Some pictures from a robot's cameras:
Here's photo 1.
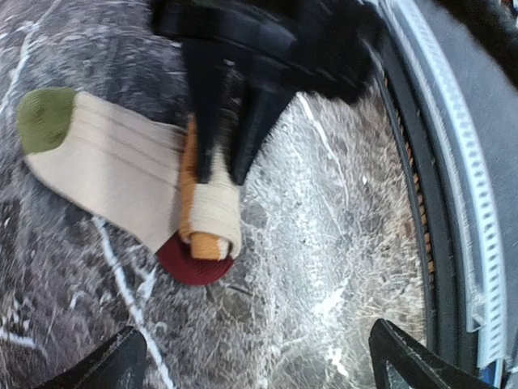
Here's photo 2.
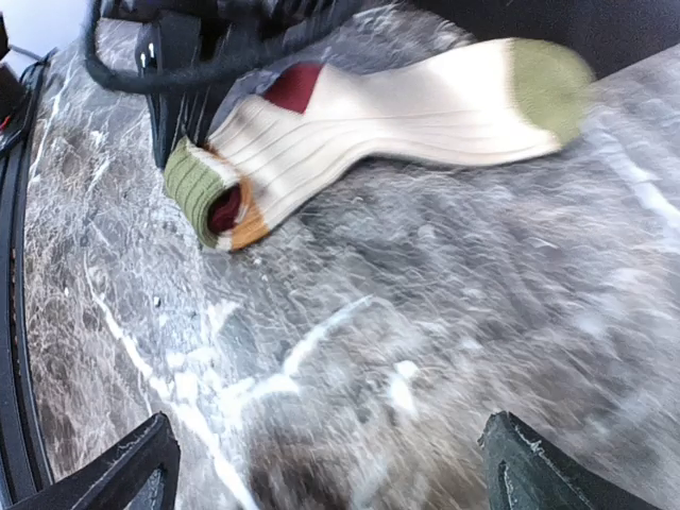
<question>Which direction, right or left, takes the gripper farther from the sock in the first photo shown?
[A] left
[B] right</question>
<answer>B</answer>
